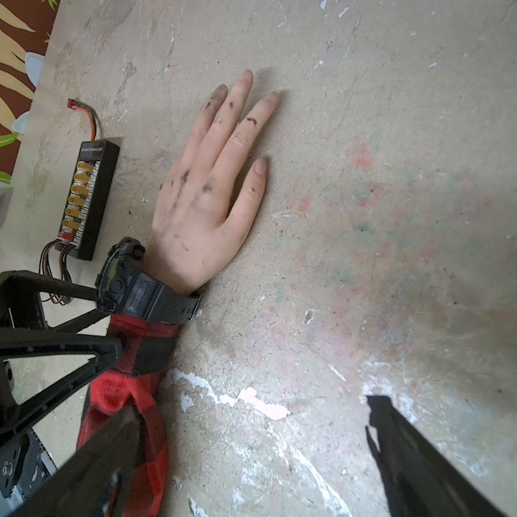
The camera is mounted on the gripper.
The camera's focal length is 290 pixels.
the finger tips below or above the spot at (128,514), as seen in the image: Above.
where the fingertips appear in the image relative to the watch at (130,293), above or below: Below.
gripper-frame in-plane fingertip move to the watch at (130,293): Left by 8.6 centimeters; down by 2.3 centimeters.
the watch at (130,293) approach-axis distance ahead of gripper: 10.6 centimeters.
